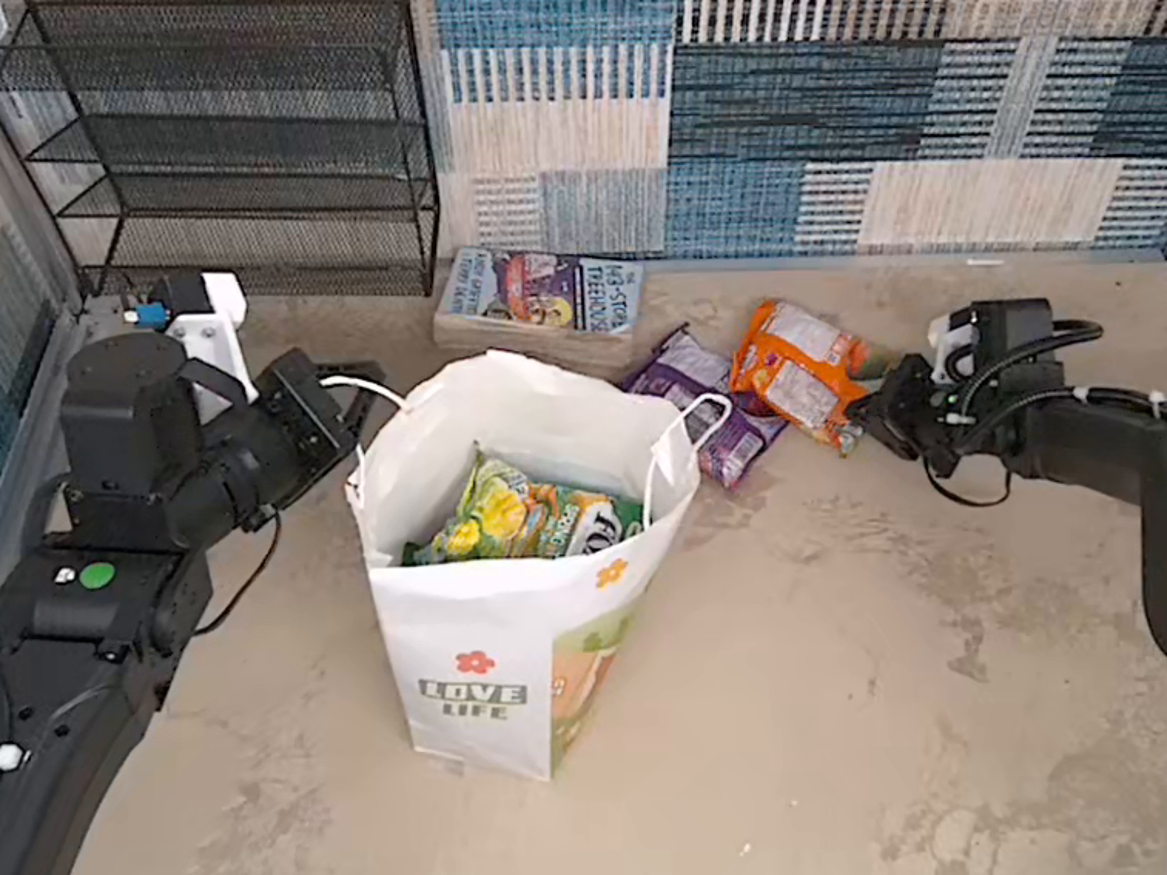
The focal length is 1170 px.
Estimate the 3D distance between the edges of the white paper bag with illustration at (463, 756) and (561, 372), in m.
0.29
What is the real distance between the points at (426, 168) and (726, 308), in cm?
33.7
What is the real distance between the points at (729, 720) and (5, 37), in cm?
80.2
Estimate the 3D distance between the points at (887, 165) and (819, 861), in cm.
69.0
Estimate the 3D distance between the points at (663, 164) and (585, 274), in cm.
13.9
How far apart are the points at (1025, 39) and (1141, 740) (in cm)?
63.1
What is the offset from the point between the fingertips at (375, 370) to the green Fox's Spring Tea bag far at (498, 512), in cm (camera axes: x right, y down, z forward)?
7.4, 10.2, 8.3
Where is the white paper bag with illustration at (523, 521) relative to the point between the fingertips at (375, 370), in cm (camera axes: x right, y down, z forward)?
9.2, 10.9, 8.6
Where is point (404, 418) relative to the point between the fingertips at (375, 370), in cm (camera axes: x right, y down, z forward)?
1.5, 3.2, 2.6
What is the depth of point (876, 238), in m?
1.28
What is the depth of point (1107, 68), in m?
1.12
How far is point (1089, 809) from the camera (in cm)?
87.8
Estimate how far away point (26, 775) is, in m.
0.47
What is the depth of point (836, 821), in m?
0.87
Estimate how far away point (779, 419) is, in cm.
109.0
